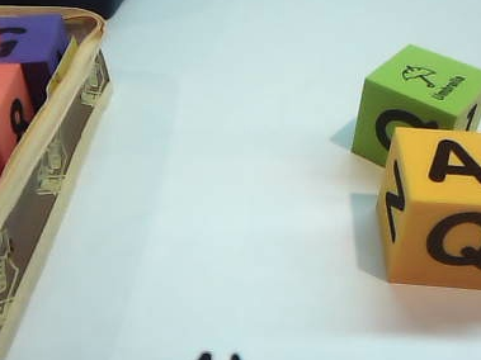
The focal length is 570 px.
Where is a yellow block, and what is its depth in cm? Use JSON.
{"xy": [457, 208], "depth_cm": 22.9}
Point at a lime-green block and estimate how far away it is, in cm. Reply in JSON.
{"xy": [423, 88], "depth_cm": 29.5}
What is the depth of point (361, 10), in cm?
47.9
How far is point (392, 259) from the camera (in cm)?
25.3
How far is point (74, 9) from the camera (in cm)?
34.0
